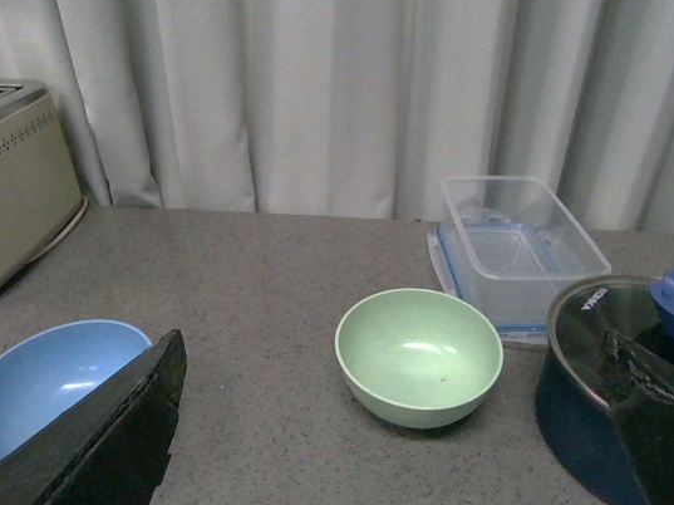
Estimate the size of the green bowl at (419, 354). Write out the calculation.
Actual size ≈ 12.8 cm
Edge pixels: (338, 358), (502, 358)
Size in pixels = 502 - 338 = 164 px
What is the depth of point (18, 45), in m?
0.591
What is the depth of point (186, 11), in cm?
54.9
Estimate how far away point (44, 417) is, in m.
0.394
